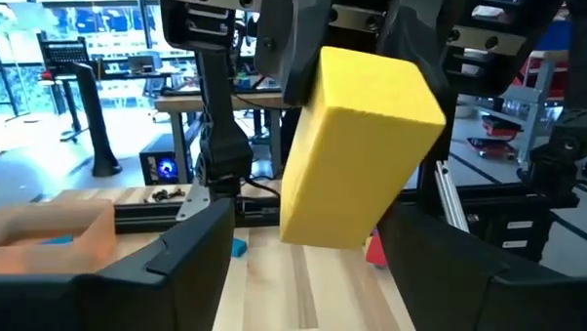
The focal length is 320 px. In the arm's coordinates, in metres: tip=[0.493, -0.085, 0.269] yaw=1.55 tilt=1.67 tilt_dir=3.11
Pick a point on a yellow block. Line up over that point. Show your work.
Yellow block: pixel (371, 119)
Where the gripper would land: (308, 213)
Error right in the image: about 0.014 m
Error up in the image: about -0.028 m (measured in the arm's xy plane; from this camera angle, the point appears above the landing spot)
Image right, in the arm's axes = (cos(yaw), sin(yaw)) = (cos(1.55), sin(1.55)) = (0.021, 1.000)
Image up, in the arm's axes = (-sin(yaw), cos(yaw)) = (-1.000, 0.021)
Move = error right * image right + error up * image up = 0.014 * (0.021, 1.000) + (-0.028) * (-1.000, 0.021) = (0.028, 0.013) m
Goal = tip + move = (0.493, -0.085) + (0.028, 0.013) = (0.521, -0.072) m
Length of the move = sqrt(0.028^2 + 0.013^2) = 0.031 m
Lined up already (within 0.02 m)? 0.031 >= 0.02, so no
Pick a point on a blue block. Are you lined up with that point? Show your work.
Blue block: pixel (240, 246)
Where the gripper would land: (308, 213)
Error right in the image: about -0.075 m
Error up in the image: about 0.332 m (measured in the arm's xy plane; from this camera angle, the point appears below the landing spot)
Image right, in the arm's axes = (cos(yaw), sin(yaw)) = (cos(1.55), sin(1.55)) = (0.021, 1.000)
Image up, in the arm's axes = (-sin(yaw), cos(yaw)) = (-1.000, 0.021)
Move = error right * image right + error up * image up = -0.075 * (0.021, 1.000) + 0.332 * (-1.000, 0.021) = (-0.334, -0.068) m
Goal = tip + move = (0.493, -0.085) + (-0.334, -0.068) = (0.159, -0.153) m
Length of the move = sqrt((-0.334)^2 + (-0.068)^2) = 0.341 m
Lined up (within 0.02 m)? 0.341 >= 0.02, so no
